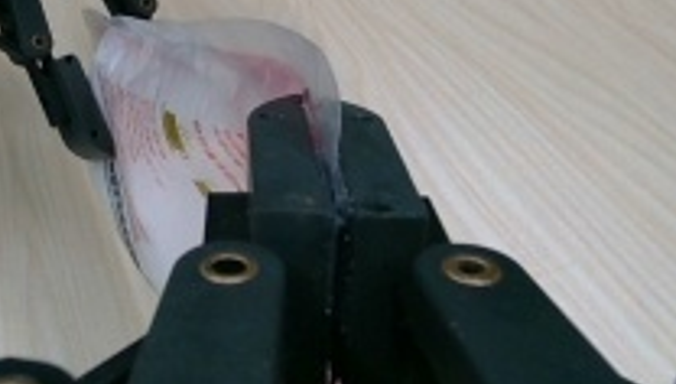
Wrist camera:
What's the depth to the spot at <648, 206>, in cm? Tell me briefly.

Maybe 34.2 cm.

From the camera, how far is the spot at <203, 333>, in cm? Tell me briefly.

Looks like 6.3 cm.

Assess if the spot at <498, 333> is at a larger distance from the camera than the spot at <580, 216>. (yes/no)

no

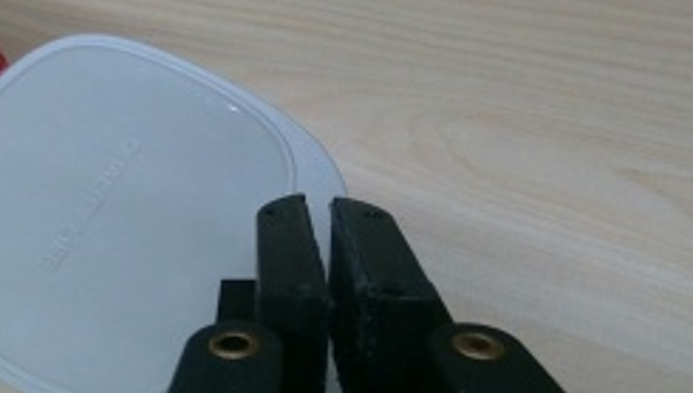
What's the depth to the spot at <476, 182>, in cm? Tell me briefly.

Maybe 25.2 cm.

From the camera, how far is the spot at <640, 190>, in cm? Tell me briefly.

Looks like 24.5 cm.

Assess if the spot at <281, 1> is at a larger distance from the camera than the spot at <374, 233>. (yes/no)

yes

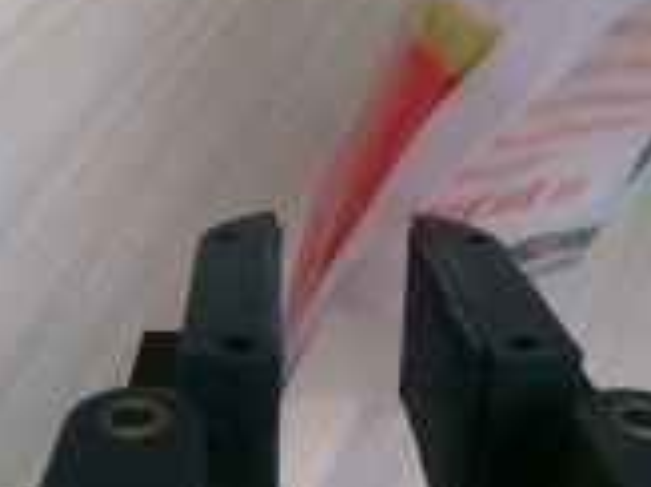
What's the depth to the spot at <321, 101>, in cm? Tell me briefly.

Maybe 21.4 cm.

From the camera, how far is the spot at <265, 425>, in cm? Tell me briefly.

Looks like 8.2 cm.

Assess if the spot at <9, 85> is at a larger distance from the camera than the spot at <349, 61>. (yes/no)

no

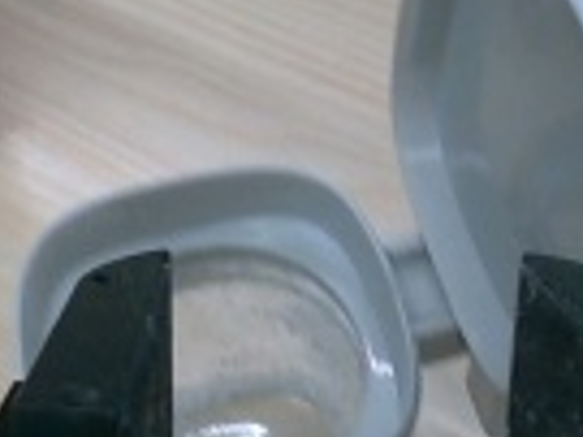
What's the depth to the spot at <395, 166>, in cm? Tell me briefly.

Maybe 32.9 cm.

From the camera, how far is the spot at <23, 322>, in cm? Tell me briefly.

Looks like 18.6 cm.

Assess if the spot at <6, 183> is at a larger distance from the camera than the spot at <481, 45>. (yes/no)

yes

